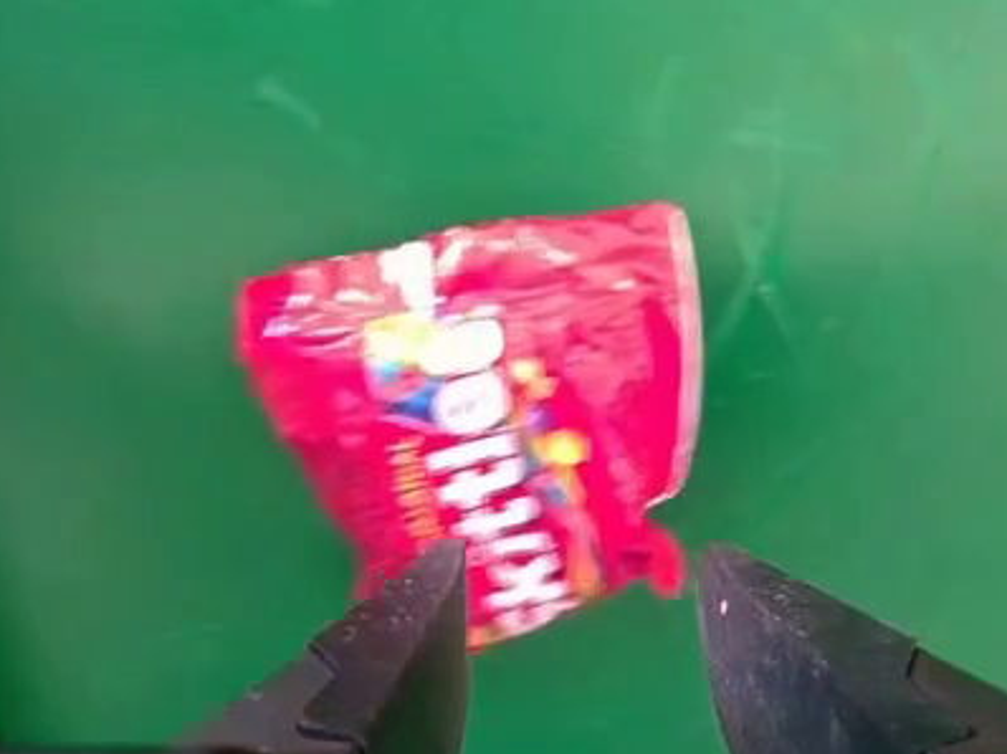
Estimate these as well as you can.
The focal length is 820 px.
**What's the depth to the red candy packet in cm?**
12.7

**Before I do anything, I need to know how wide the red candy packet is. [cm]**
6.6

